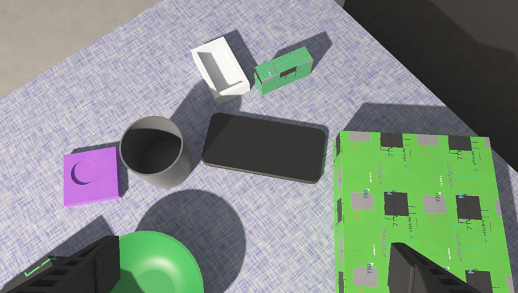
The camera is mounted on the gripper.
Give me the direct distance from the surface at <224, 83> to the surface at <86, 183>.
210 mm
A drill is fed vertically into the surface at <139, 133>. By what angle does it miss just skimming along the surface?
1 degree
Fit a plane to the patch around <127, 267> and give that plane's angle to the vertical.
50 degrees
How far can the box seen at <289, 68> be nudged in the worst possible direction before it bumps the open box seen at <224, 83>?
11 mm
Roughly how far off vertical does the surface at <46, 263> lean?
90 degrees
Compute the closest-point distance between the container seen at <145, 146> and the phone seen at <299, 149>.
11 mm
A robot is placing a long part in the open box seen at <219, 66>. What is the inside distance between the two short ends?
68 mm
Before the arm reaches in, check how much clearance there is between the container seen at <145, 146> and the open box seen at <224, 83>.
66 mm
